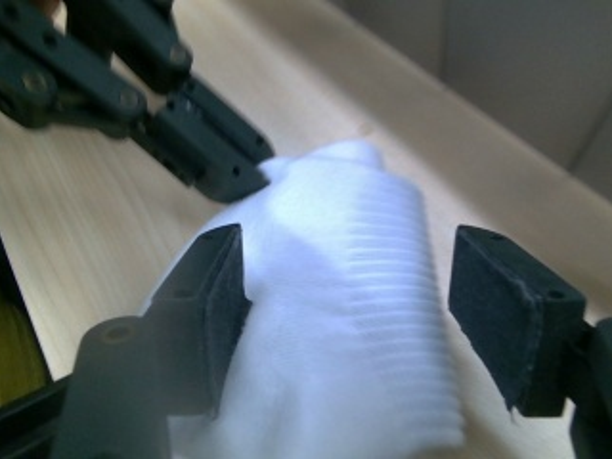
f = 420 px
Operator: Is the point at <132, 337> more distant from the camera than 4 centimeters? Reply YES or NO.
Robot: YES
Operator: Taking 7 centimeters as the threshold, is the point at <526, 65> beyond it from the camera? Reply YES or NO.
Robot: YES
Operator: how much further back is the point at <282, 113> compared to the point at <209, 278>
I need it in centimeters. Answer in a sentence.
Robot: Seen from the camera, the point at <282, 113> lies further off than the point at <209, 278> by about 10.7 centimeters.
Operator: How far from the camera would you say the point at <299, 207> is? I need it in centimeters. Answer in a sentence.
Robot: The point at <299, 207> has a depth from the camera of 10.2 centimeters.
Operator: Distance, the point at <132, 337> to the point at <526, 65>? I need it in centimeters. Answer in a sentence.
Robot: The Euclidean distance from the point at <132, 337> to the point at <526, 65> measures 12.6 centimeters.
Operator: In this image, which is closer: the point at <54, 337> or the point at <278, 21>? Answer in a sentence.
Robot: Out of the point at <54, 337> and the point at <278, 21>, closest to the camera is the point at <54, 337>.
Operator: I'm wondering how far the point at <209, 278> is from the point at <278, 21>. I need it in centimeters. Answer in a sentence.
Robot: The direct distance between the point at <278, 21> and the point at <209, 278> works out to 17.4 centimeters.
